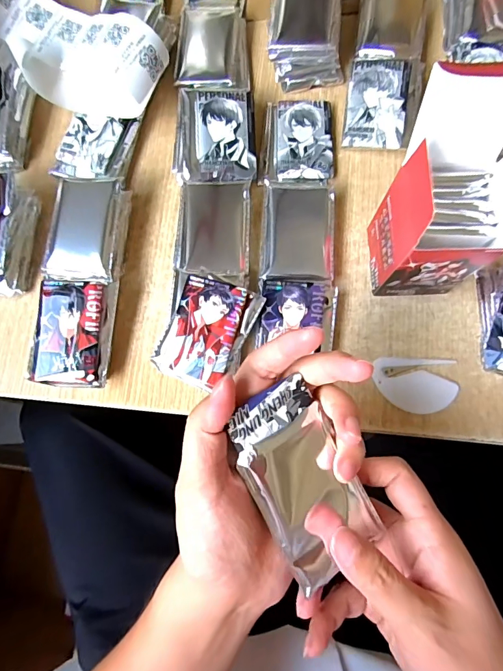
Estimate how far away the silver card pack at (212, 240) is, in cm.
37.0
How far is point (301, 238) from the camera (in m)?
0.361
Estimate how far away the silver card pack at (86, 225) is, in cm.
36.6
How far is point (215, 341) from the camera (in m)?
0.335
